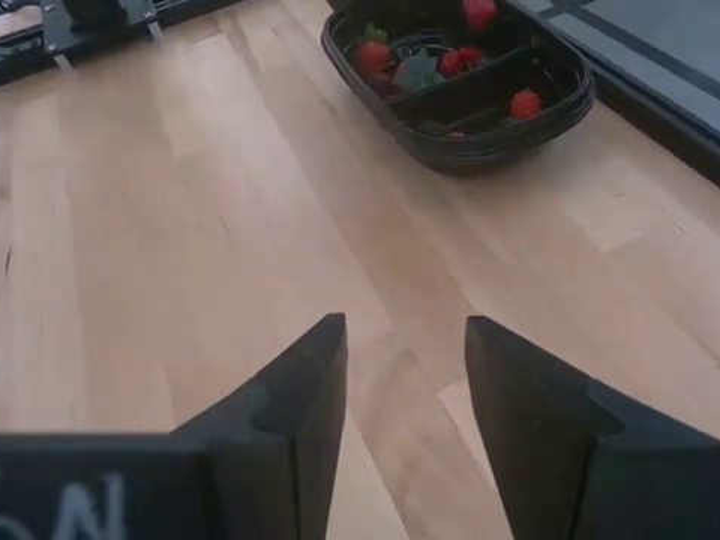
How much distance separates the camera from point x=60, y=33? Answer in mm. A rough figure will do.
547
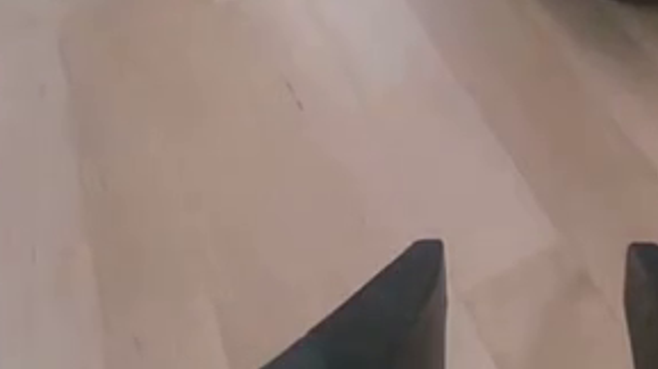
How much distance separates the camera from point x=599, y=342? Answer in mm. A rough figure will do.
251
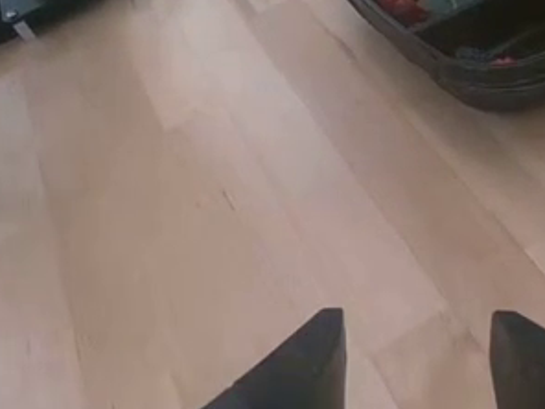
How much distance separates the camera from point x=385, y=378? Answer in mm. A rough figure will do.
268
